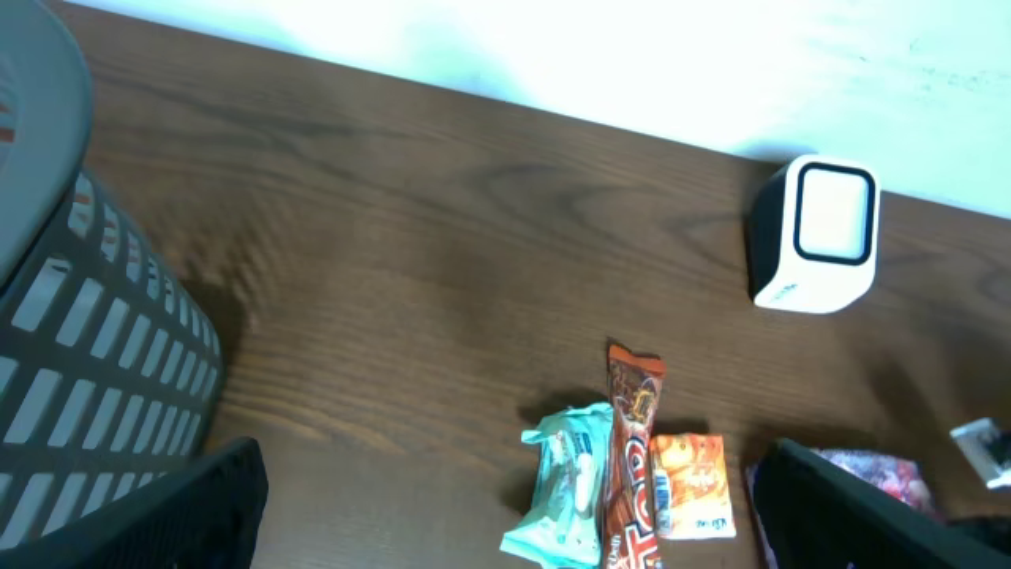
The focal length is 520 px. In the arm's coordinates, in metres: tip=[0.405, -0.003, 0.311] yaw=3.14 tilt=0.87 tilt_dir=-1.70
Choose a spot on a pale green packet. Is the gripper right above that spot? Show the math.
Pale green packet: at (556, 536)
Going straight down, the gripper lands at: (441, 493)
Error right in the image ≈ 0.078 m
Error up in the image ≈ -0.027 m
Image right, in the arm's axes = (cos(yaw), sin(yaw)) = (cos(3.14), sin(3.14)) = (-1.000, 0.002)
Image up, in the arm's axes = (-sin(yaw), cos(yaw)) = (-0.002, -1.000)
Move = error right * image right + error up * image up = 0.078 * (-1.000, 0.002) + (-0.027) * (-0.002, -1.000) = (-0.078, 0.027) m
New position = tip + move = (0.405, -0.003) + (-0.078, 0.027) = (0.327, 0.024) m
Length of the move = sqrt((-0.078)^2 + 0.027^2) = 0.083 m
Lined up (within 0.02 m)? 0.083 >= 0.02, so no
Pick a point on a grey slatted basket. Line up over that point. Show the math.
Grey slatted basket: at (111, 346)
Going straight down, the gripper lands at: (441, 493)
Error right in the image ≈ -0.157 m
Error up in the image ≈ 0.056 m
Image right, in the arm's axes = (cos(yaw), sin(yaw)) = (cos(3.14), sin(3.14)) = (-1.000, 0.002)
Image up, in the arm's axes = (-sin(yaw), cos(yaw)) = (-0.002, -1.000)
Move = error right * image right + error up * image up = -0.157 * (-1.000, 0.002) + 0.056 * (-0.002, -1.000) = (0.157, -0.056) m
New position = tip + move = (0.405, -0.003) + (0.157, -0.056) = (0.562, -0.059) m
Length of the move = sqrt(0.157^2 + (-0.056)^2) = 0.167 m
Lined up already (within 0.02 m)? 0.167 >= 0.02, so no
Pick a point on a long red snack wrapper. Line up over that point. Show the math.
Long red snack wrapper: at (637, 372)
Going straight down, the gripper lands at: (441, 493)
Error right in the image ≈ 0.158 m
Error up in the image ≈ 0.097 m
Image right, in the arm's axes = (cos(yaw), sin(yaw)) = (cos(3.14), sin(3.14)) = (-1.000, 0.002)
Image up, in the arm's axes = (-sin(yaw), cos(yaw)) = (-0.002, -1.000)
Move = error right * image right + error up * image up = 0.158 * (-1.000, 0.002) + 0.097 * (-0.002, -1.000) = (-0.158, -0.097) m
New position = tip + move = (0.405, -0.003) + (-0.158, -0.097) = (0.247, -0.100) m
Length of the move = sqrt((-0.158)^2 + (-0.097)^2) = 0.185 m
Lined up already (within 0.02 m)? 0.185 >= 0.02, so no
